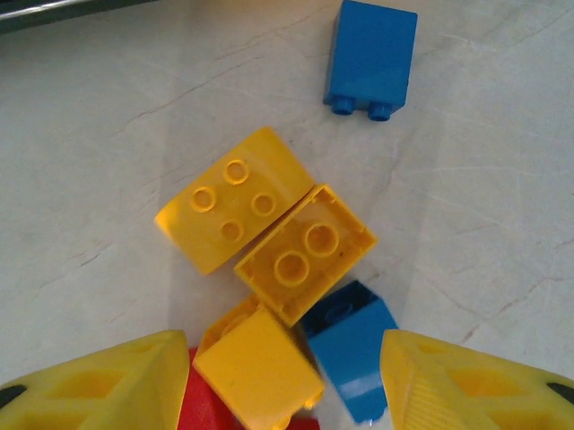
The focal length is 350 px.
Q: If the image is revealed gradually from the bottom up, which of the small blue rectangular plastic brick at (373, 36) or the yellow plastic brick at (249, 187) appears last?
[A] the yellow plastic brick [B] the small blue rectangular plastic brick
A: B
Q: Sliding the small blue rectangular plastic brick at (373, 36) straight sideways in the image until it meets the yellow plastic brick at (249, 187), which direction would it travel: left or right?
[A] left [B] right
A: A
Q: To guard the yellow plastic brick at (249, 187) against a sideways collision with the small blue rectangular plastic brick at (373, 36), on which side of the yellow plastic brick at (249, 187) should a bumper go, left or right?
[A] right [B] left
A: A
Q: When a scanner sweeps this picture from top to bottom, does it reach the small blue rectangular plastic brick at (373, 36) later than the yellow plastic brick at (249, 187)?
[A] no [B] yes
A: A
